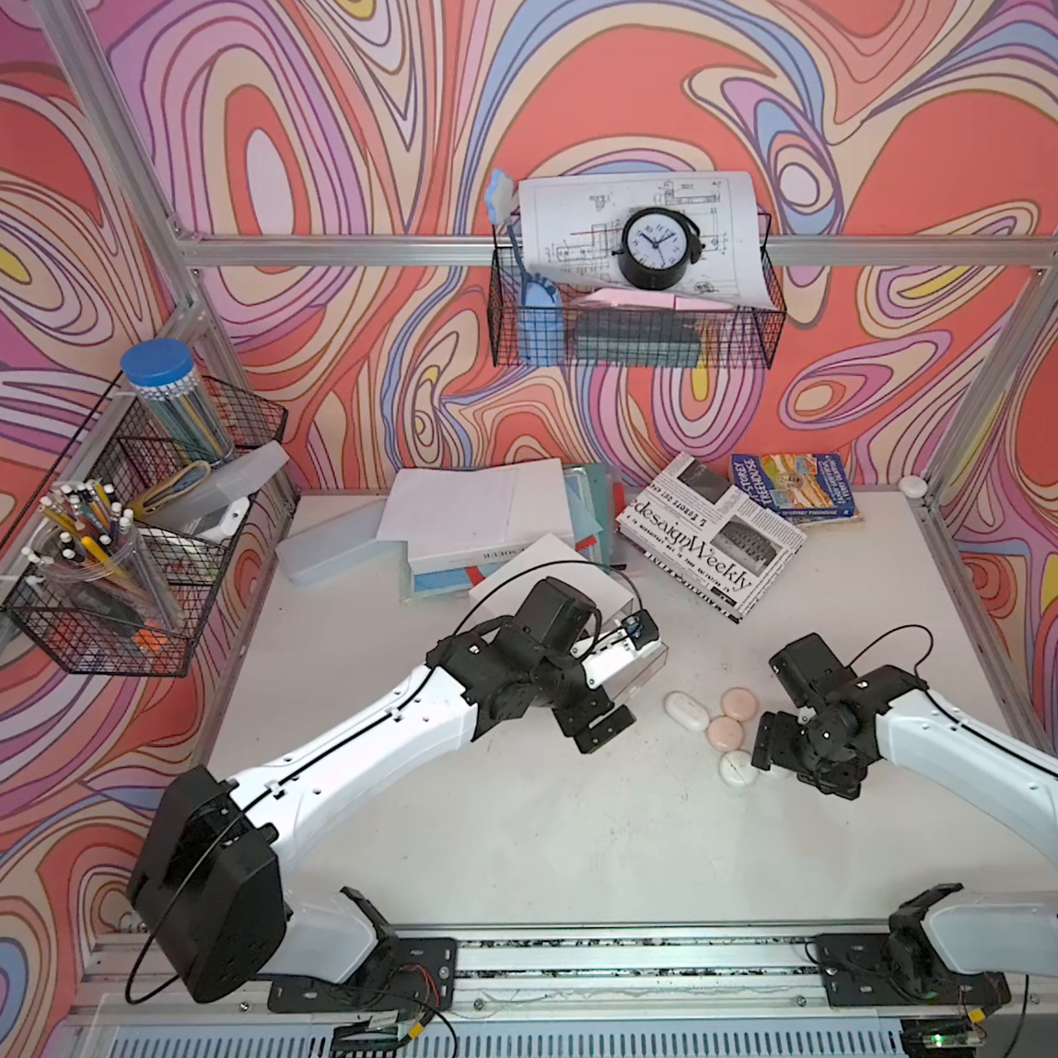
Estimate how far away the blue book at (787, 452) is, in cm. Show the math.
Edge pixels: (734, 453), (840, 452)
Real size ≈ 18.9 cm
Apparent size = sqrt((840 - 734)^2 + (453 - 452)^2) = 106 px
Focal length ≈ 670 px
Distance from the camera = focal length * real size / apparent size = 670 * 18.9 / 106 = 119.5 cm
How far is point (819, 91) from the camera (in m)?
0.800
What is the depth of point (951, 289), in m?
0.986
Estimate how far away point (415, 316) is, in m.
1.011
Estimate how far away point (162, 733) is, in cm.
90.9
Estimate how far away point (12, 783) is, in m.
0.668
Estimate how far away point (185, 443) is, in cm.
76.6
